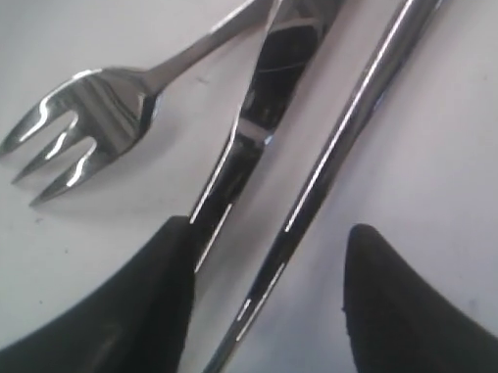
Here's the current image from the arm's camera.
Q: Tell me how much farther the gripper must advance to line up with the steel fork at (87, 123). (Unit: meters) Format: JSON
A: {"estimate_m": 0.039}
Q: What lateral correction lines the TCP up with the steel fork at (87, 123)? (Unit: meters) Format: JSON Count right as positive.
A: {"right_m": -0.054}
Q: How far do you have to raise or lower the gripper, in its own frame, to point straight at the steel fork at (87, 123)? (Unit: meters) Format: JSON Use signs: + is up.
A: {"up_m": 0.030}
